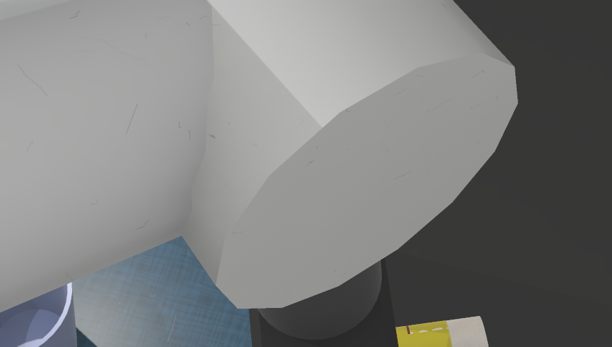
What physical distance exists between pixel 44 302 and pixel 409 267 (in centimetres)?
76.8

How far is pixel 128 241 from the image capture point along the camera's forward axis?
0.25 metres

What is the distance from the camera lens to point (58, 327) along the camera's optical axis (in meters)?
0.75

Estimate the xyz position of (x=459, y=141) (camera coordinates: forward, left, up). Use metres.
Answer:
(0.276, -0.037, 0.008)

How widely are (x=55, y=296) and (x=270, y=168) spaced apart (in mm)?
621

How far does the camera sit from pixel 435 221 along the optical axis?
5.145 ft

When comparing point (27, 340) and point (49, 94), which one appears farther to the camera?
point (27, 340)

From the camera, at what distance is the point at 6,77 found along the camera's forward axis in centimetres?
22.3

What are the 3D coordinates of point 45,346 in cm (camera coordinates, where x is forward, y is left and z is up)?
(75.0, 16.8, -11.2)

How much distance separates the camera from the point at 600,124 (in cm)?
164.2

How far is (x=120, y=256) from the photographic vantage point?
0.25 m

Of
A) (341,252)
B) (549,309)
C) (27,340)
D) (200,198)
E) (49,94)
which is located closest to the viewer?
(49,94)

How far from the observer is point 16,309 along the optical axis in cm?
84.3

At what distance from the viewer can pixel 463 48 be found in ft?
0.80

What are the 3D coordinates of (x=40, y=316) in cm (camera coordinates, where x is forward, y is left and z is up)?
(84.6, 19.3, -10.4)

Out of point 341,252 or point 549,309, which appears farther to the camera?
point 549,309

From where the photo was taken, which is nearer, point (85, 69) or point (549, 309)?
point (85, 69)

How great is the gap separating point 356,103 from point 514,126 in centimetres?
144.1

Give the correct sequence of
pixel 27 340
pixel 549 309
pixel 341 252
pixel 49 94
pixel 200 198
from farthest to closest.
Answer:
pixel 549 309 → pixel 27 340 → pixel 341 252 → pixel 200 198 → pixel 49 94

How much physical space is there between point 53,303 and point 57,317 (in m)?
0.02

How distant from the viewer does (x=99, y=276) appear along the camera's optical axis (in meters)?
0.86

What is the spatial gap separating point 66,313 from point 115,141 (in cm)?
54.2
